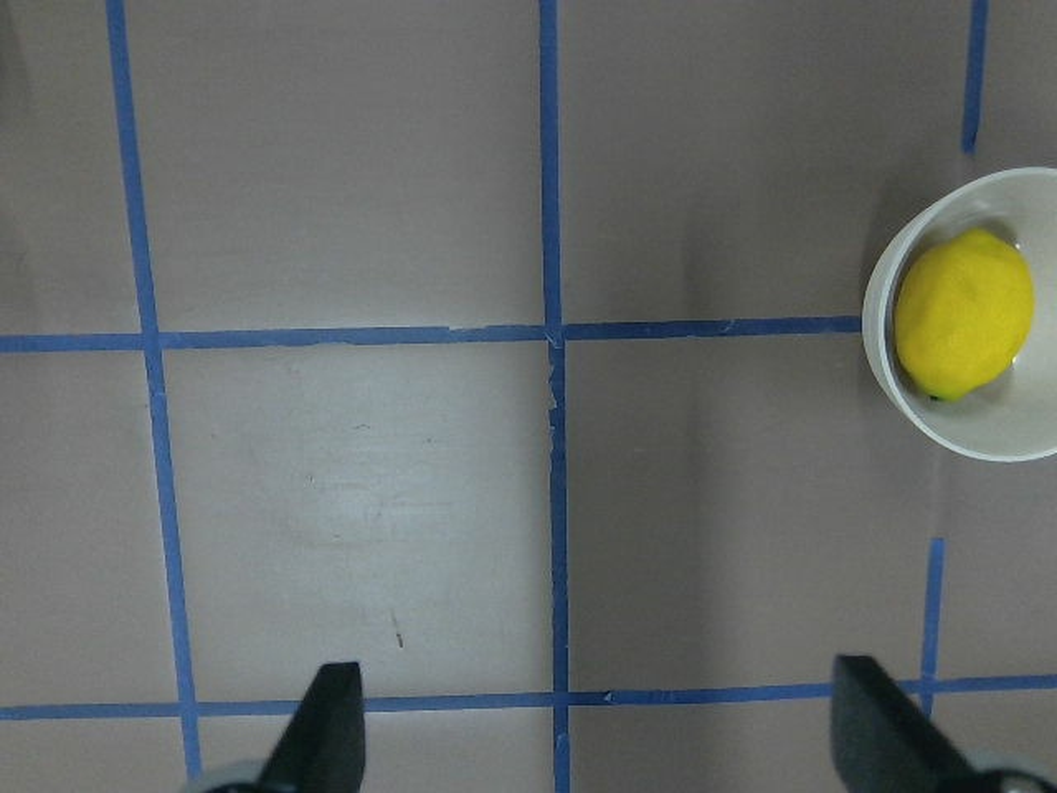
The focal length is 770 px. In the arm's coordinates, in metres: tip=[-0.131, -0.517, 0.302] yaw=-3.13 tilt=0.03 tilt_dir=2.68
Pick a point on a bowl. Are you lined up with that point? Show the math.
Bowl: at (991, 438)
Spot straight below the gripper: (543, 429)
Offset right in the image ≈ 0.246 m
Offset up in the image ≈ -0.003 m
Image right, in the arm's axes = (cos(yaw), sin(yaw)) = (cos(-3.13), sin(-3.13)) = (-1.000, -0.012)
Image up, in the arm's axes = (-sin(yaw), cos(yaw)) = (0.012, -1.000)
Move = offset right × image right + offset up × image up = 0.246 × (-1.000, -0.012) + (-0.003) × (0.012, -1.000) = (-0.246, 0.000) m
Goal = tip + move = (-0.131, -0.517) + (-0.246, 0.000) = (-0.377, -0.517) m
Length of the move = √((-0.246)² + 0.000²) = 0.246 m
Lined up (within 0.02 m)? 0.246 ≥ 0.02, so no
